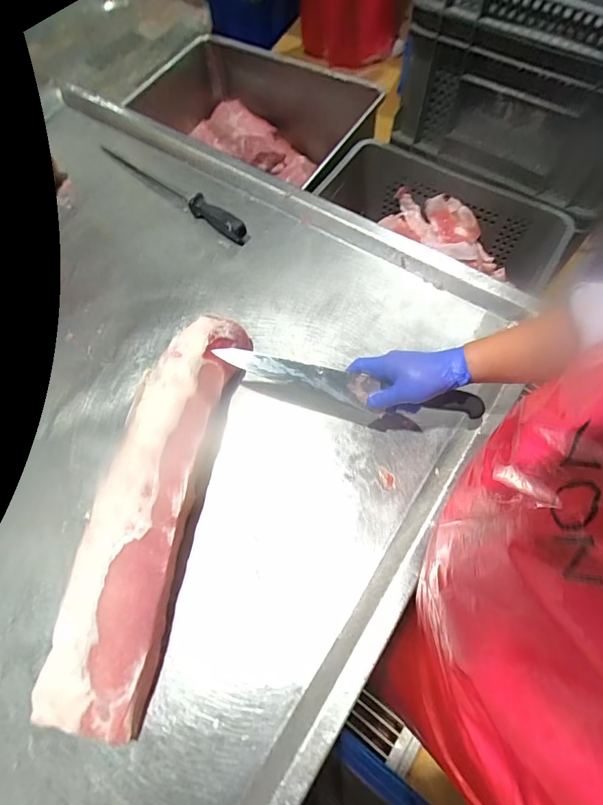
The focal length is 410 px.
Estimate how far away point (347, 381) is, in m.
0.54
